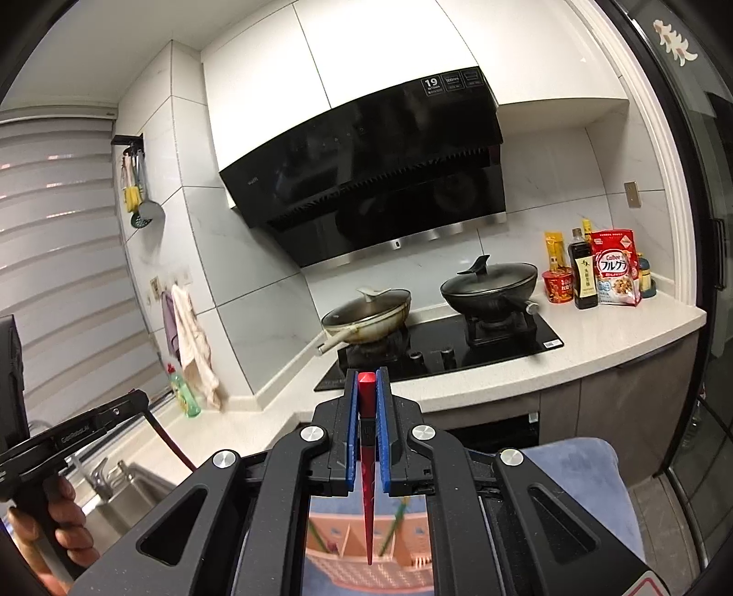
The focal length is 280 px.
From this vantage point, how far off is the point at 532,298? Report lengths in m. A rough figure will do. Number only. 1.02
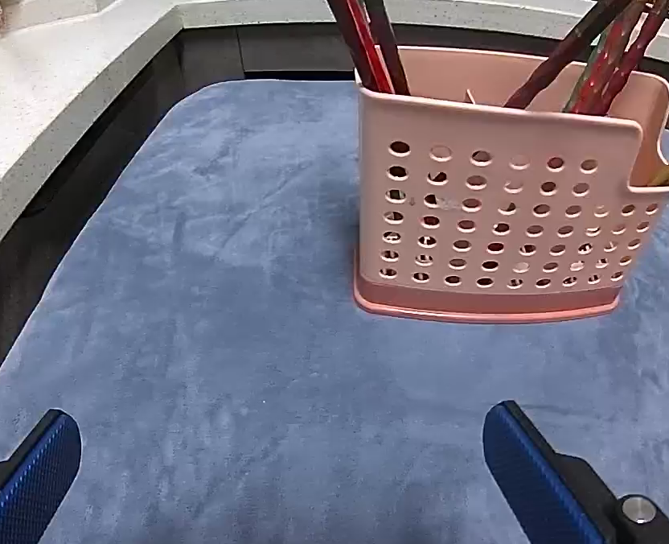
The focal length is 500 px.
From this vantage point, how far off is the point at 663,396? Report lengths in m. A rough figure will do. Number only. 0.26
